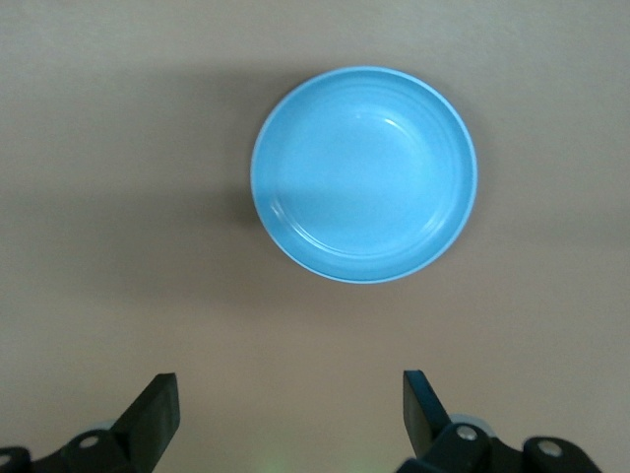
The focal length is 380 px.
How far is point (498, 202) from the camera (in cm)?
35.0
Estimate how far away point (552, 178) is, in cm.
33.5
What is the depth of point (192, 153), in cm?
36.9
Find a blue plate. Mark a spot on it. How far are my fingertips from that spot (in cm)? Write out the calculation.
Where the fingertips would meet: at (292, 376), depth: about 16.4 cm
Blue plate: at (364, 165), depth: about 34.9 cm
Forward = object depth - fingertip depth = 34.9 - 16.4 = 18.5 cm
Right of the fingertips: about 5.4 cm
Down from the fingertips: about -12.6 cm
Straight-line distance = sqrt(forward^2 + right^2 + down^2) = sqrt(18.5^2 + 5.4^2 + (-12.6)^2) = 23.0 cm
